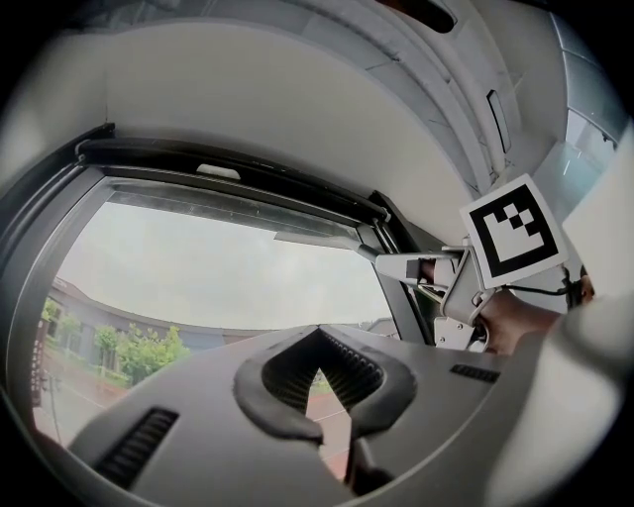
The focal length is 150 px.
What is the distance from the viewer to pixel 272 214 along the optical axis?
349 mm

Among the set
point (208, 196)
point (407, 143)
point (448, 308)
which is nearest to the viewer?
point (448, 308)

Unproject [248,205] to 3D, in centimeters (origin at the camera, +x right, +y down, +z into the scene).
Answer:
(-16.6, -11.4, 32.8)

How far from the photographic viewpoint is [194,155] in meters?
0.19

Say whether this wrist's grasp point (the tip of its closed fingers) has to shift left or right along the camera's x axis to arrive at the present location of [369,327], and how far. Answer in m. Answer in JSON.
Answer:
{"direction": "right", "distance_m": 0.107}

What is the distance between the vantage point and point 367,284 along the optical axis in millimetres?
360

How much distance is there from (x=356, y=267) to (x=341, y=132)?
1.152 feet

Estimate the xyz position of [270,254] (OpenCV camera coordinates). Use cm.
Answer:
(-9.6, 0.3, 29.6)

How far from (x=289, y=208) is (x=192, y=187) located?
0.810 ft

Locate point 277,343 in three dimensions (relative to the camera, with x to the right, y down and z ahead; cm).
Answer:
(-2.3, 5.2, 7.8)

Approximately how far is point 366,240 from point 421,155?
1.112 feet

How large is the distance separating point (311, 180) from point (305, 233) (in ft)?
0.41

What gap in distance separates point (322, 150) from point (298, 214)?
18.5 cm

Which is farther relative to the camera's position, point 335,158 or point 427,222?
point 427,222

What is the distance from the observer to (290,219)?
1.204 ft

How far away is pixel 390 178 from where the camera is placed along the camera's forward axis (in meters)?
0.44

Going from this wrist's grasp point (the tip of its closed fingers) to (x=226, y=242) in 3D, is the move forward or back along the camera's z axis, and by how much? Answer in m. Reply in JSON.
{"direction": "forward", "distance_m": 0.153}

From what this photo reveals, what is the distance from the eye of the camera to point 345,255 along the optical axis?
0.38m

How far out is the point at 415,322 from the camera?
0.835ft

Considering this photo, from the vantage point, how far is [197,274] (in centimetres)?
21.4

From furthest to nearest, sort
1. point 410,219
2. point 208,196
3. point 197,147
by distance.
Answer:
point 410,219, point 208,196, point 197,147

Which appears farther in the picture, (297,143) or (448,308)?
(297,143)

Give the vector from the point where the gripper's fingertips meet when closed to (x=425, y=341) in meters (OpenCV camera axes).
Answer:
(0.198, 0.115, 0.116)

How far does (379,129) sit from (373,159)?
0.09 metres

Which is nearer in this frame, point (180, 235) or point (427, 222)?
point (180, 235)

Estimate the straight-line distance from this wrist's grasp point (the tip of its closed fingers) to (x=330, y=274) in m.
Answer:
0.23

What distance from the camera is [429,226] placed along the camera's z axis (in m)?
0.67
